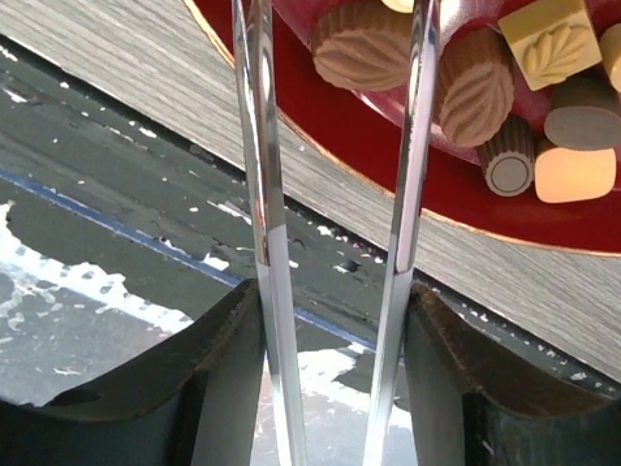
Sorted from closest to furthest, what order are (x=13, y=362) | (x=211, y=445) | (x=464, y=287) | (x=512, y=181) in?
(x=211, y=445), (x=512, y=181), (x=464, y=287), (x=13, y=362)

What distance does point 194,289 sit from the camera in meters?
0.29

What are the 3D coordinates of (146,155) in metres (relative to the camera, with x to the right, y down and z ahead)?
(-0.064, -0.031, 0.226)

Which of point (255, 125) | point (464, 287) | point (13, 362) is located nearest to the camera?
point (255, 125)

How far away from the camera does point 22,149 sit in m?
0.23

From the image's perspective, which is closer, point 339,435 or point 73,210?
point 73,210

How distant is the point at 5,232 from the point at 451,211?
20.4 centimetres

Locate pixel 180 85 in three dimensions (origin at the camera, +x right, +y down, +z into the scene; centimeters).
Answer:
(-4.5, -5.2, 19.9)

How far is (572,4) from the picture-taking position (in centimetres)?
14.6

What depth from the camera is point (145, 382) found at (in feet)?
0.27

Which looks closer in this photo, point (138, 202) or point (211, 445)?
point (211, 445)

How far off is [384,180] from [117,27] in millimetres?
100

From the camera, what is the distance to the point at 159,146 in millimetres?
222

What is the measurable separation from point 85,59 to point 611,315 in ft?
0.85

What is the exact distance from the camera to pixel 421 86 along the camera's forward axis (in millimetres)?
116

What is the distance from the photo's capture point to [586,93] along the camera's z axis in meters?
0.16

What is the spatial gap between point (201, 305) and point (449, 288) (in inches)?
5.03

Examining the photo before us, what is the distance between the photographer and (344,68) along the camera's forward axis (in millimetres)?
164

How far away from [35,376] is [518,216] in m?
0.33

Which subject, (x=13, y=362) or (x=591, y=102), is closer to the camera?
(x=591, y=102)

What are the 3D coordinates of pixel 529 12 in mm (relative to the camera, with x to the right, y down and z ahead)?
(63, -63, 156)

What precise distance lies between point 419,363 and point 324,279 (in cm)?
16.6

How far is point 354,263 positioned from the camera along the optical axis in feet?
0.87
